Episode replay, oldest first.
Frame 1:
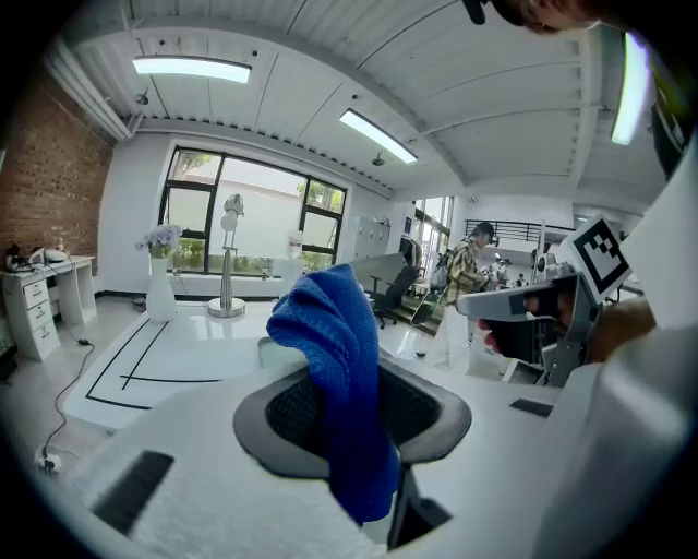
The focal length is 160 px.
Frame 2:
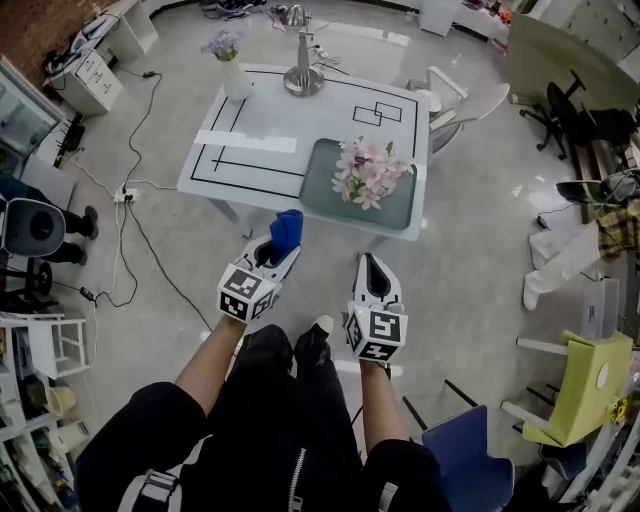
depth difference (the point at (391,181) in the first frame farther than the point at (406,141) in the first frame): 1.50 meters
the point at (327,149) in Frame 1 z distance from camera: 2.55 meters
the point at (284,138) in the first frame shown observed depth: 2.21 meters
